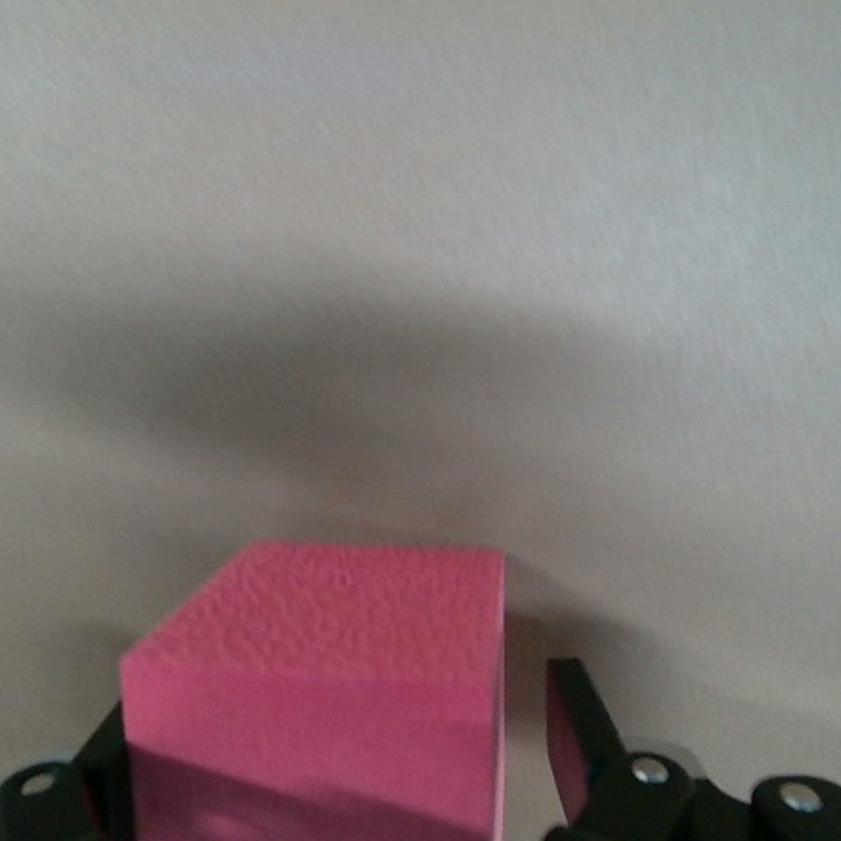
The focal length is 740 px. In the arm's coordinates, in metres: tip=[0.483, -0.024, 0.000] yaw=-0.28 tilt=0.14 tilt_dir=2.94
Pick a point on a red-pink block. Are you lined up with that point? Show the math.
Red-pink block: pixel (325, 698)
Spot straight below the gripper: (366, 681)
Offset right in the image ≈ 0.005 m, after correcting for the viewing angle (in raw pixels, the point is left of the landing spot)
Offset up in the image ≈ 0.023 m, after correcting for the viewing angle (in raw pixels, the point is below the landing spot)
Image right, in the arm's axes = (cos(yaw), sin(yaw)) = (cos(-0.28), sin(-0.28)) = (0.961, -0.276)
Image up, in the arm's axes = (-sin(yaw), cos(yaw)) = (0.276, 0.961)
Move = offset right × image right + offset up × image up = 0.005 × (0.961, -0.276) + 0.023 × (0.276, 0.961) = (0.011, 0.021) m
New position = tip + move = (0.483, -0.024) + (0.011, 0.021) = (0.494, -0.003) m
Length of the move = √(0.011² + 0.021²) = 0.024 m
Lined up (within 0.02 m)? 0.024 ≥ 0.02, so no
